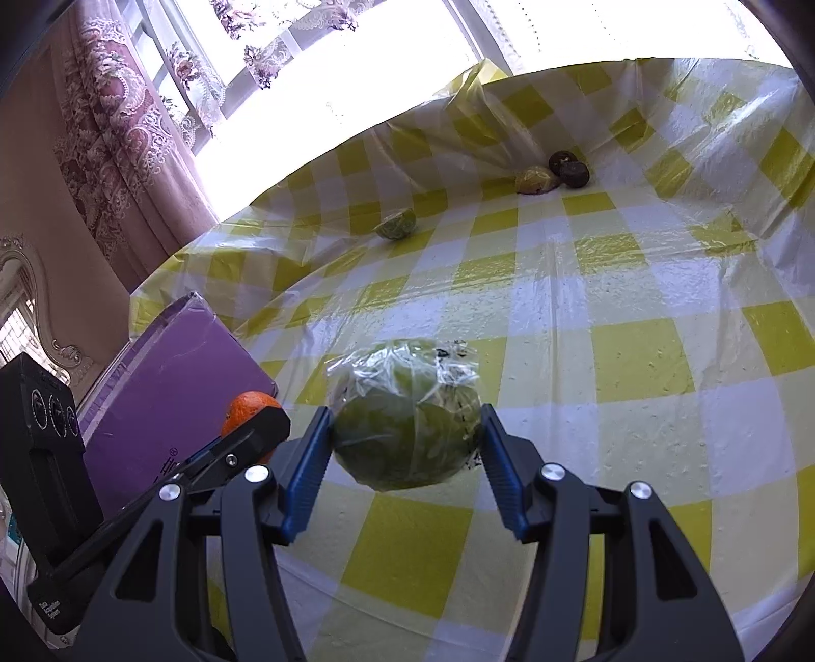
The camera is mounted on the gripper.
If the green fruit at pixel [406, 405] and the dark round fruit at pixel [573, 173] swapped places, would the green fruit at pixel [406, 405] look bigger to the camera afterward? No.
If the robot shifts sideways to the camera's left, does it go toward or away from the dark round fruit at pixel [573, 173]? Away from.
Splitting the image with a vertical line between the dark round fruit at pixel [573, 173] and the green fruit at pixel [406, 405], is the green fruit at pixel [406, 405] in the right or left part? Left.
